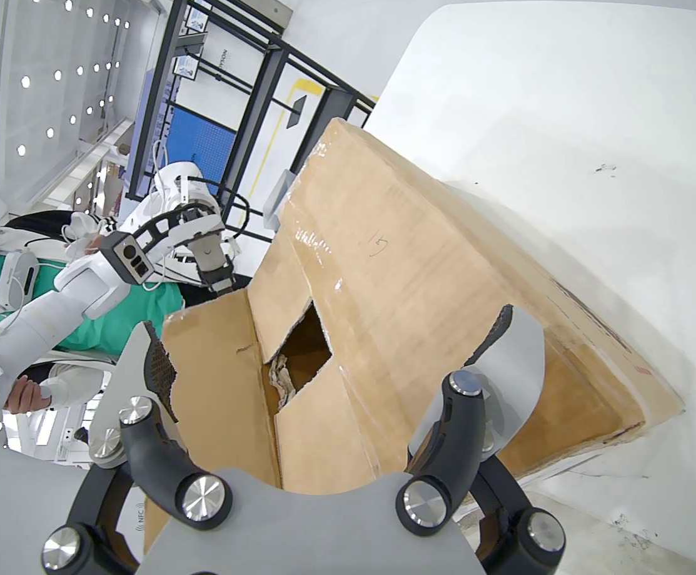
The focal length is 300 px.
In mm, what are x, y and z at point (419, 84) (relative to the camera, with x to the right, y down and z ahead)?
(105, -305, 450)

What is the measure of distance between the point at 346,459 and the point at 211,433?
13.4 centimetres

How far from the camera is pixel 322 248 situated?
9.96 inches

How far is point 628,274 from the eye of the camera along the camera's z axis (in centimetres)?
22.0

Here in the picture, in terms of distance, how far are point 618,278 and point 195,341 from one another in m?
0.385

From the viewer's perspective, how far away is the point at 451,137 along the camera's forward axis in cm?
38.4

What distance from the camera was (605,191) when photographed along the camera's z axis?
241 millimetres

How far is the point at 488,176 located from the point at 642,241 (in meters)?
0.158

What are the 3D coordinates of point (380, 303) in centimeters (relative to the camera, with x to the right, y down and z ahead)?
(1.8, 1.0, 18.8)

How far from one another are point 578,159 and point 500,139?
90 mm

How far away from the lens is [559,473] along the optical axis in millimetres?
219

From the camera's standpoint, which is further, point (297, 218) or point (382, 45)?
point (382, 45)

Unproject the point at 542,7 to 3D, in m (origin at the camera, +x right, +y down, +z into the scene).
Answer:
(0.210, -0.300, 0.306)

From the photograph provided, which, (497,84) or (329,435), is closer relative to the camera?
(329,435)

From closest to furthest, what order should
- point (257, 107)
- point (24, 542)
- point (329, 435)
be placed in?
point (329, 435) < point (24, 542) < point (257, 107)

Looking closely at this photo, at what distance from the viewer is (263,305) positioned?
0.335 metres

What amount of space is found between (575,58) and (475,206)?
16.1cm

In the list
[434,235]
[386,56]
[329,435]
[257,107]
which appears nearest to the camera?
[434,235]

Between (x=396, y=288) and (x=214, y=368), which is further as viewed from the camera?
(x=214, y=368)

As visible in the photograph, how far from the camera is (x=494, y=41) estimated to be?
35.4 cm

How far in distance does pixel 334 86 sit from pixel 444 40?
1.114 metres

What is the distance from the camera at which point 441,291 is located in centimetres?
15.6

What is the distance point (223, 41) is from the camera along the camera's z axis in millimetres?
2768
